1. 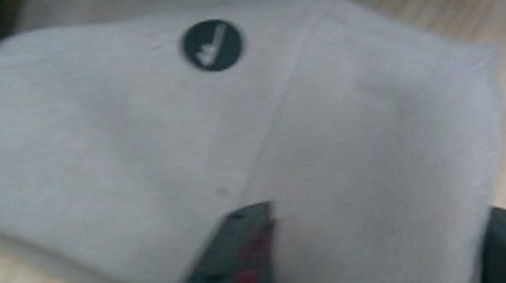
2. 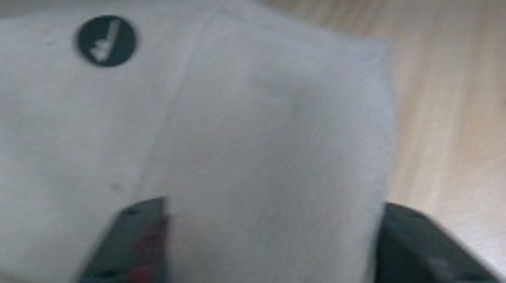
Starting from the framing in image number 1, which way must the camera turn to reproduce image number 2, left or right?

Right.

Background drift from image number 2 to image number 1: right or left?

Right.

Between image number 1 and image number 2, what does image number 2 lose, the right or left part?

Left.

